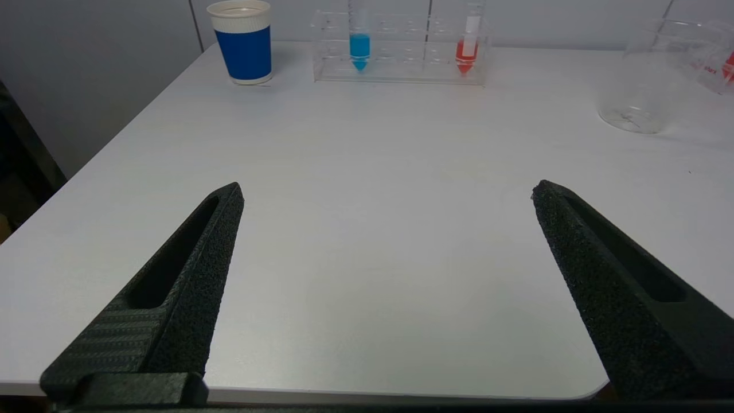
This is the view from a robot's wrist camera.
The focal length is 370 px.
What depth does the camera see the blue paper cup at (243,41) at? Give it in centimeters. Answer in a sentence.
The camera is separated from the blue paper cup at (243,41) by 46.3 cm.
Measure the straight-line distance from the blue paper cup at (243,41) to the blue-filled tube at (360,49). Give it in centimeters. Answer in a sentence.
In the real scene, the blue paper cup at (243,41) and the blue-filled tube at (360,49) are separated by 15.1 cm, point to point.
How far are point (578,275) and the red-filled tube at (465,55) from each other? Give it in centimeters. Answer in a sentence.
The Euclidean distance from point (578,275) to the red-filled tube at (465,55) measures 47.6 cm.
